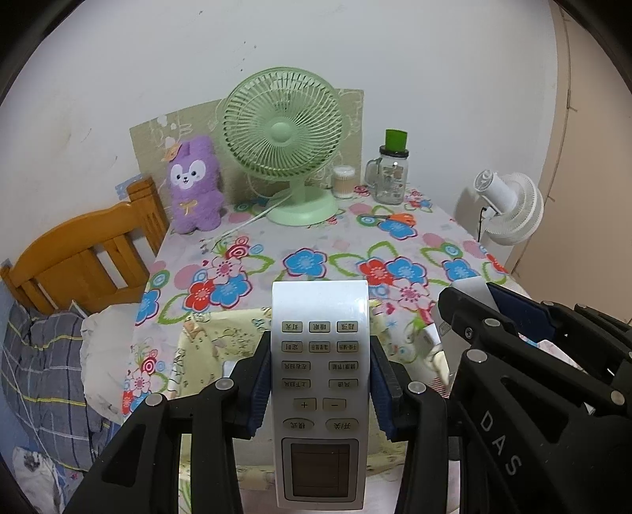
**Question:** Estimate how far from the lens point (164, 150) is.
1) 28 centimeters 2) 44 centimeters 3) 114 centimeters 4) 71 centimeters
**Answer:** 2

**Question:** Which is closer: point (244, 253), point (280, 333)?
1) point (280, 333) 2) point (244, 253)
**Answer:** 1

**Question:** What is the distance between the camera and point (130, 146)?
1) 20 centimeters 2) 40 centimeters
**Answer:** 2

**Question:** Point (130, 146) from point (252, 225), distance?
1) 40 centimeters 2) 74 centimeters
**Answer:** 1

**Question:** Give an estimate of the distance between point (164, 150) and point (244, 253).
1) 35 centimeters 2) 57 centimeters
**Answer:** 1

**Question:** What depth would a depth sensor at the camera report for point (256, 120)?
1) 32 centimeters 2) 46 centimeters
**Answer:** 1

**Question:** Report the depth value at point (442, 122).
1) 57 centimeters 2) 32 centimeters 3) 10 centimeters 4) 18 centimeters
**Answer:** 1

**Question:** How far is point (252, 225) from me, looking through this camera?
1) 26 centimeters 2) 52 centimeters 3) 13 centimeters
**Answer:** 2

